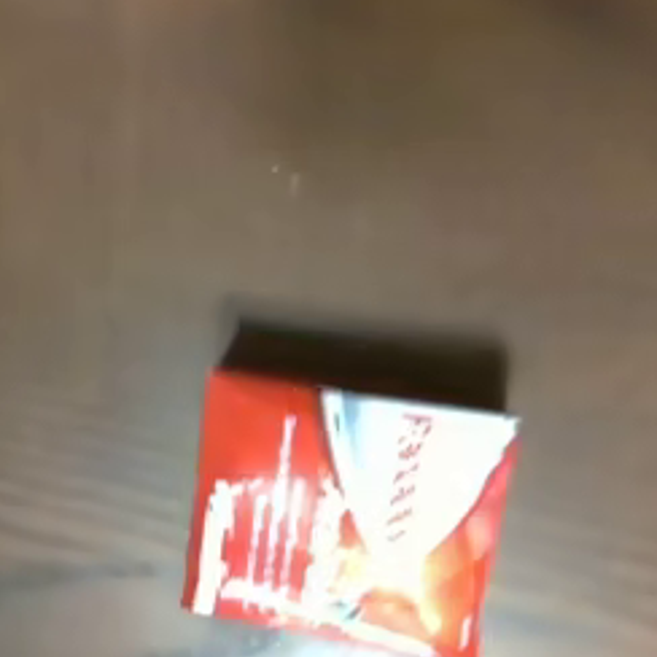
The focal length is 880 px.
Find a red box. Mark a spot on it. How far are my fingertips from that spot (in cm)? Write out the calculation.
Where the fingertips would meet: pixel (233, 622), depth: about 9.5 cm
Red box: pixel (354, 483), depth: about 24.0 cm
Forward = object depth - fingertip depth = 24.0 - 9.5 = 14.5 cm
Right of the fingertips: about 3.2 cm
Down from the fingertips: about 1.3 cm
Straight-line distance = sqrt(forward^2 + right^2 + down^2) = sqrt(14.5^2 + 3.2^2 + 1.3^2) = 14.9 cm
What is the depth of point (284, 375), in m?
0.270
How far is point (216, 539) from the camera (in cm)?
24.7
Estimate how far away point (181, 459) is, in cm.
27.6
